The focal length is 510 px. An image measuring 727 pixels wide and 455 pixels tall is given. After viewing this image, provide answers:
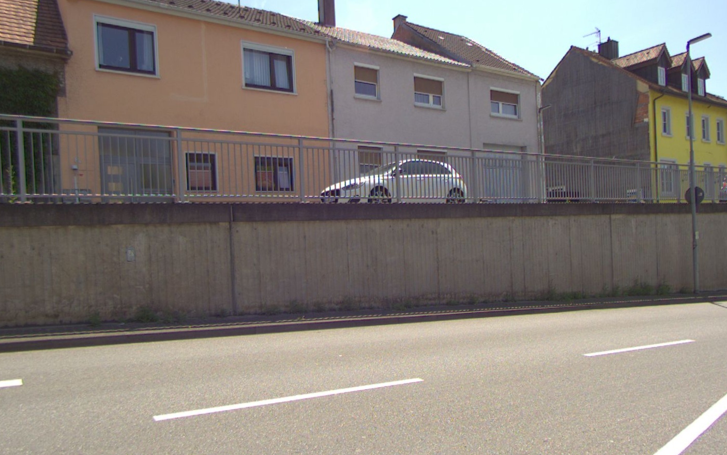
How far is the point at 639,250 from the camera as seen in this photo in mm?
17108

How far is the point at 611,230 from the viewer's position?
53.4ft

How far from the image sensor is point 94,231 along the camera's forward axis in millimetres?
8007

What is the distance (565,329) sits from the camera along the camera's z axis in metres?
9.39

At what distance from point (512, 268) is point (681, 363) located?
6655 mm

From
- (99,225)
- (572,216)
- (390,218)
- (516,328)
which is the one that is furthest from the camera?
(572,216)

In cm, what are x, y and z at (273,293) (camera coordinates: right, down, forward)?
(-175, 123, 976)

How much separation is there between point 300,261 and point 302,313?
1006 mm

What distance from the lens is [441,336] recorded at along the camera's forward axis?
8410mm

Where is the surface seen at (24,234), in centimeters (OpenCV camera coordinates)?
(-519, 10, 745)

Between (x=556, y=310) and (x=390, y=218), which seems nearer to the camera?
(x=390, y=218)

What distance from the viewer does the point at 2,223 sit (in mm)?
7242

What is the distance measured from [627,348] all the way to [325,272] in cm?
548

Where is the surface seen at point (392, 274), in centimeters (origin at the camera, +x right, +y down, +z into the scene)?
(63, 101, 1142)

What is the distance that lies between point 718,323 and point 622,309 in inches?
84.1

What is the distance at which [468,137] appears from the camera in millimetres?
23618

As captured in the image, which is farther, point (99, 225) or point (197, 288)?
point (197, 288)

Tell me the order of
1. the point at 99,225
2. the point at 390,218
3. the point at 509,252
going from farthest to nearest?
the point at 509,252 → the point at 390,218 → the point at 99,225

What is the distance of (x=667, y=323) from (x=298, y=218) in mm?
7745

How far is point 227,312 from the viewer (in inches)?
362

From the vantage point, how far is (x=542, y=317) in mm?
10964

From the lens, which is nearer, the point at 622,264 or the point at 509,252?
the point at 509,252

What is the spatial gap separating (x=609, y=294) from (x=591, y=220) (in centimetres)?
215
